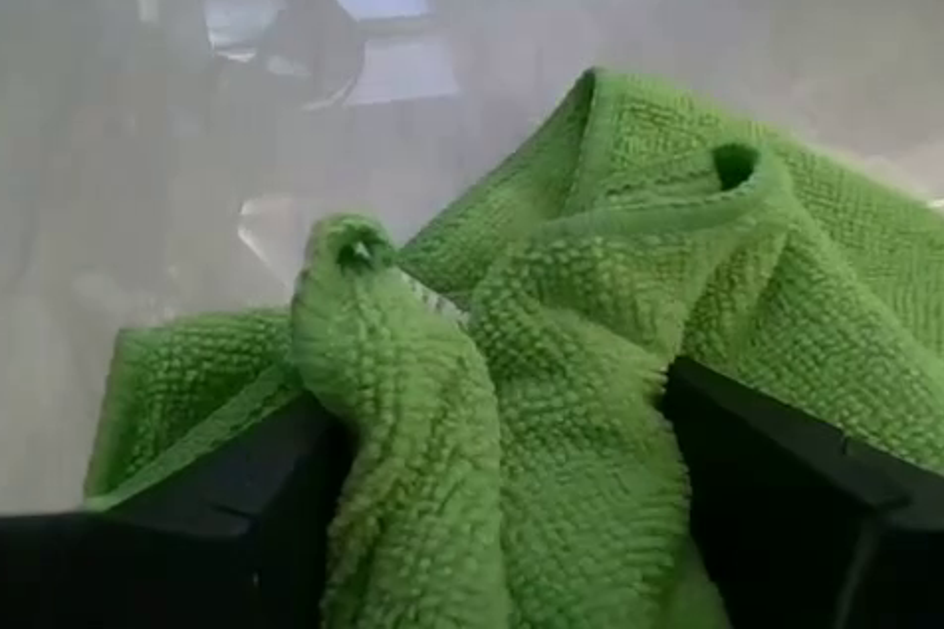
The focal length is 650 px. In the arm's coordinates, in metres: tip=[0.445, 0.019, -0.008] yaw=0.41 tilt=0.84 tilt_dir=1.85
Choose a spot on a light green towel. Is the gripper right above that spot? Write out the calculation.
Light green towel: at (611, 272)
Going straight down, the gripper lands at: (519, 383)
Gap right in the picture ≈ 0.009 m
Gap up in the picture ≈ 0.010 m
Picture right, in the arm's axes = (cos(yaw), sin(yaw)) = (cos(0.41), sin(0.41)) = (0.917, 0.399)
Picture up, in the arm's axes = (-sin(yaw), cos(yaw)) = (-0.399, 0.917)
Move = gap right × picture right + gap up × picture up = 0.009 × (0.917, 0.399) + 0.010 × (-0.399, 0.917) = (0.004, 0.013) m
Target = tip + move = (0.445, 0.019) + (0.004, 0.013) = (0.449, 0.032) m
Distance to move = √(0.004² + 0.013²) = 0.014 m
Lined up (within 0.02 m)? 0.014 < 0.02, so yes
